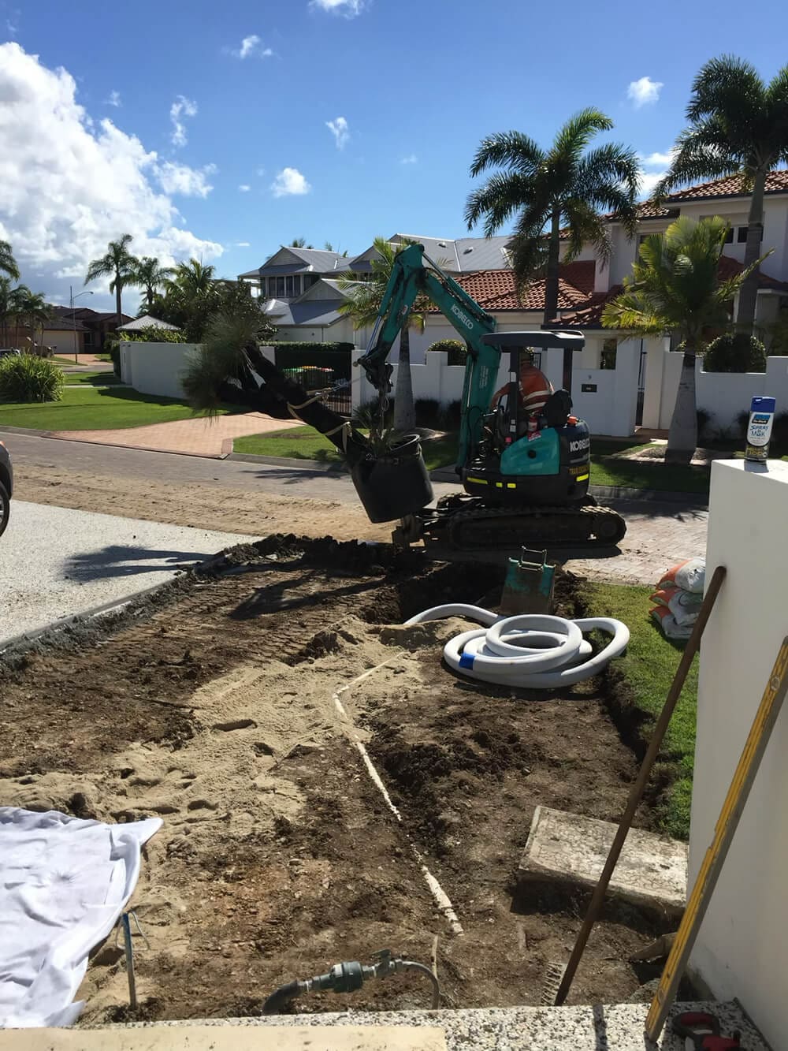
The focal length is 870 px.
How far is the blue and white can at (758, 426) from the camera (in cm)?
329.3
